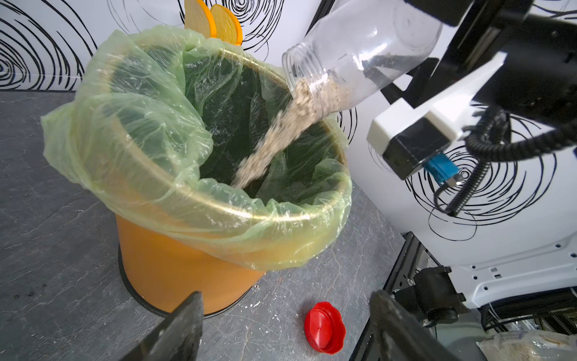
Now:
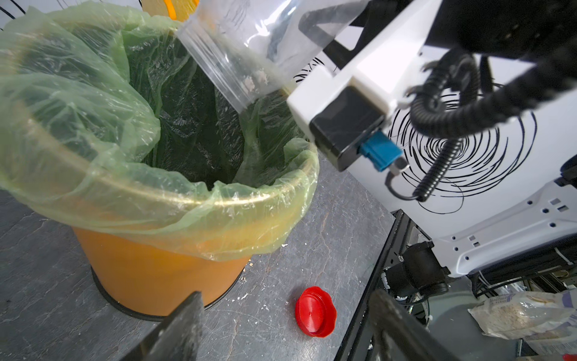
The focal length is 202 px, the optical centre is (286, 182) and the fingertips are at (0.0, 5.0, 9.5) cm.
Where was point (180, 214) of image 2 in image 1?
[242, 227]
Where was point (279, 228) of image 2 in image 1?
[314, 245]
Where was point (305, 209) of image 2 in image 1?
[340, 230]
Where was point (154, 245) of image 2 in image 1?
[204, 250]
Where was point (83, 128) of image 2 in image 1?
[170, 145]
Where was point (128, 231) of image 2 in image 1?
[192, 237]
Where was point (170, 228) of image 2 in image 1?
[232, 238]
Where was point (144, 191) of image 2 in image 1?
[216, 204]
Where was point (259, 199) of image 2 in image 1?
[306, 218]
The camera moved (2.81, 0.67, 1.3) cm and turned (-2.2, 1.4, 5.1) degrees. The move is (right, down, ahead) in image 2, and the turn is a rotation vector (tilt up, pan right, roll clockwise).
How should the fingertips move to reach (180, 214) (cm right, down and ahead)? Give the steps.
Same point in image 1: (242, 227)
Lens distortion: small
Corrected for the turn = (242, 227) rotated by (2.2, -1.4, -5.1) degrees = (241, 223)
Disparity in x = 241 - 180 = 61 px
Pixels from centre = 241 - 286 = -45 px
Depth = (focal length × move right - pixels from centre × move ahead) / disparity = (202 × 2.81 - (-45) × 1.3) / 61 = (567.62 - (-58.5)) / 61 = 626.12 / 61 = 10.3 cm
Right of the camera = (x - centre x) × depth / focal length = (180 - 286) × 10.3 / 202 = -5.4 cm
Down from the camera = (y - centre y) × depth / focal length = (214 - 182) × 10.3 / 202 = 1.6 cm
From the fingertips = (right, down, depth) - fingertips = (-5.4, 1.6, 10.3) - (0.0, 5.0, 9.5) = (-5.4, -3.4, 0.8) cm
Between the fingers? no
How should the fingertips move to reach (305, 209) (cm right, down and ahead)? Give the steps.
Same point in image 1: (340, 230)
Lens distortion: small
Corrected for the turn = (340, 230) rotated by (2.2, -1.4, -5.1) degrees = (338, 217)
Disparity in x = 338 - 305 = 33 px
Pixels from centre = 338 - 286 = 52 px
Depth = (focal length × move right - pixels from centre × move ahead) / disparity = (202 × 2.81 - 52 × 1.3) / 33 = (567.62 - 67.6) / 33 = 500.02 / 33 = 15.2 cm
Right of the camera = (x - centre x) × depth / focal length = (305 - 286) × 15.2 / 202 = 1.4 cm
Down from the camera = (y - centre y) × depth / focal length = (209 - 182) × 15.2 / 202 = 2.0 cm
From the fingertips = (right, down, depth) - fingertips = (1.4, 2.0, 15.2) - (0.0, 5.0, 9.5) = (1.4, -3.0, 5.7) cm
Between the fingers? no
